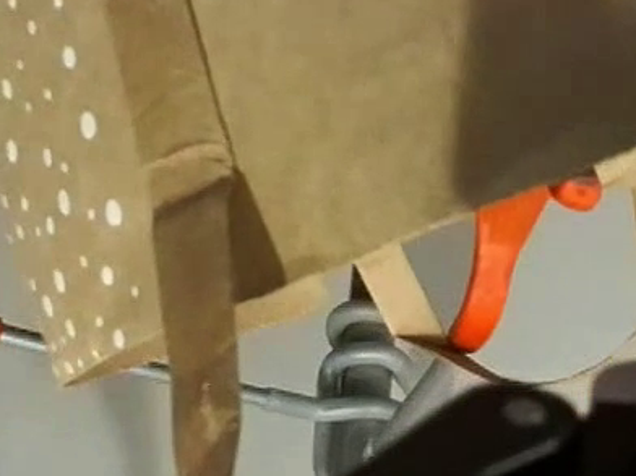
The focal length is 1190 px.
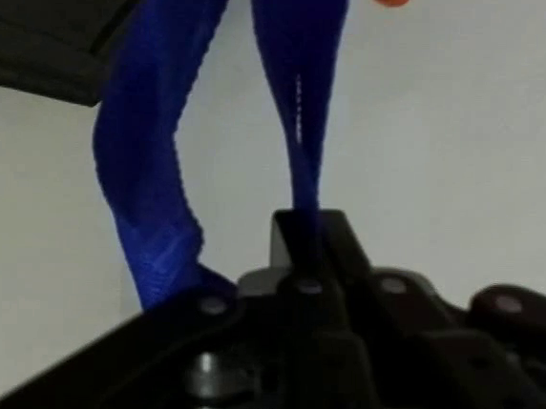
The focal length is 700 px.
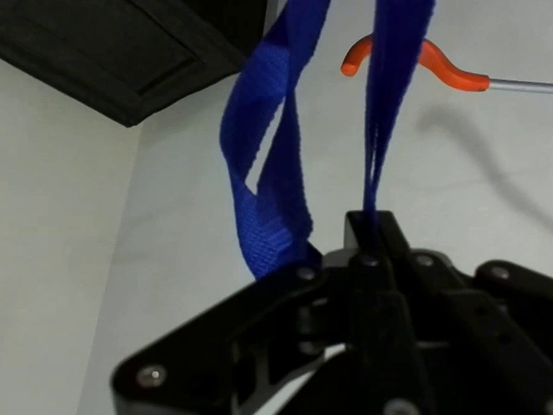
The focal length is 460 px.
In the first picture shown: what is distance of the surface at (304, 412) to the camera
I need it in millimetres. 642mm
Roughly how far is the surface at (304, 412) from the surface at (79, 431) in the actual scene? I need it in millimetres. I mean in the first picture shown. 311mm
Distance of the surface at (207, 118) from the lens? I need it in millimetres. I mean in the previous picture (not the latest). 1116mm
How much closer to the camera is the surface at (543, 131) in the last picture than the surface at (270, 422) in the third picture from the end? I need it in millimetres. 211mm
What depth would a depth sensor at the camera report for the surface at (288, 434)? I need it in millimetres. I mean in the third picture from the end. 844mm
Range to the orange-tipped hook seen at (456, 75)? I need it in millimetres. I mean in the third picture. 387mm
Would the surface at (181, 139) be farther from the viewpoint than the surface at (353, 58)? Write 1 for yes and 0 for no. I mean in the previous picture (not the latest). 1
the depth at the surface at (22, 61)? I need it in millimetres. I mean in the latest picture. 1065mm
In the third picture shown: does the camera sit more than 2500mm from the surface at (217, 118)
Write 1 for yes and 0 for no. 0
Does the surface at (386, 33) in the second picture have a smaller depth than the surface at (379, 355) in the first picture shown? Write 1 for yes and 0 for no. 0
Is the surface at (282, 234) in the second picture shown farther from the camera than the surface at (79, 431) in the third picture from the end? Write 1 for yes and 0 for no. 0
